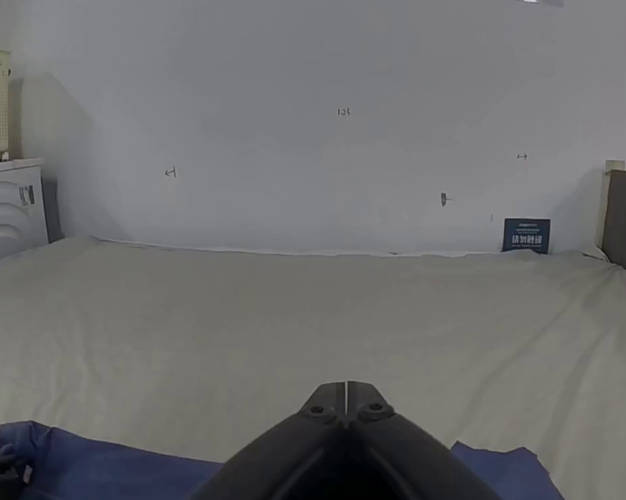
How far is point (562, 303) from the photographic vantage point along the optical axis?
2.384 feet

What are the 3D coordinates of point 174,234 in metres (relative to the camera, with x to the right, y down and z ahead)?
(-0.533, -0.053, 1.413)

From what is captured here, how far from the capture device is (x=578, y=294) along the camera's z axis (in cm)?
76.2

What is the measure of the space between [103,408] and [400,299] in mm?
629

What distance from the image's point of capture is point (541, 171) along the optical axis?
1128mm

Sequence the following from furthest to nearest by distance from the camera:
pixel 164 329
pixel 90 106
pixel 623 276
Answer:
pixel 90 106 → pixel 623 276 → pixel 164 329

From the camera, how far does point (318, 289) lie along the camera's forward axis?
2.996ft

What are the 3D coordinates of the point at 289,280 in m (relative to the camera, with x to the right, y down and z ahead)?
(-0.060, 0.078, 0.970)

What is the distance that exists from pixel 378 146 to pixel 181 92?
74.1cm

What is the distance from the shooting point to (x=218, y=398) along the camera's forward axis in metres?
0.509

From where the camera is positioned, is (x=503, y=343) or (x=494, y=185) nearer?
(x=503, y=343)

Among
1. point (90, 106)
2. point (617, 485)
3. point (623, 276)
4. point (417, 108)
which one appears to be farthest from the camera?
point (90, 106)

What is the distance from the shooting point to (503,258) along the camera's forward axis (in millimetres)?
1100

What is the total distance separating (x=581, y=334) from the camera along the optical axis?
589 millimetres

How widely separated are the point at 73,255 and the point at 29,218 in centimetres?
38.6

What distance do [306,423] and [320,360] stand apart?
1.741 feet

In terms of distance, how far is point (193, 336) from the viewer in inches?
26.61

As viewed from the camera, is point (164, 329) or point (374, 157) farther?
point (374, 157)

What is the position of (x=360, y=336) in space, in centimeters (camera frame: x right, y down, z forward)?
(8.5, 15.7, 67.8)

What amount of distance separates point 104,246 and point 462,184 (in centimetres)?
126.2

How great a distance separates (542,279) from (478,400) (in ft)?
1.876

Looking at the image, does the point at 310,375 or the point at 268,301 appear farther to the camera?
the point at 268,301

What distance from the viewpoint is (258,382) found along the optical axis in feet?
1.794
